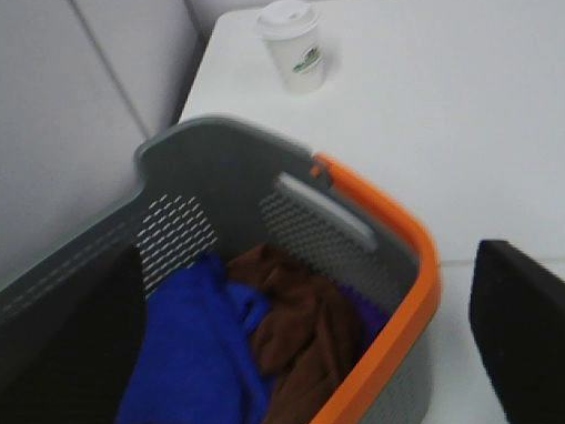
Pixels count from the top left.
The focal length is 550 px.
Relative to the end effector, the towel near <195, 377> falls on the left.
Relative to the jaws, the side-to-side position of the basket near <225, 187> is 2.7 inches left.
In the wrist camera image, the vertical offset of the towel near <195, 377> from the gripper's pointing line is 9.4 inches down.
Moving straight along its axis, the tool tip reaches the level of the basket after 14.1 inches.
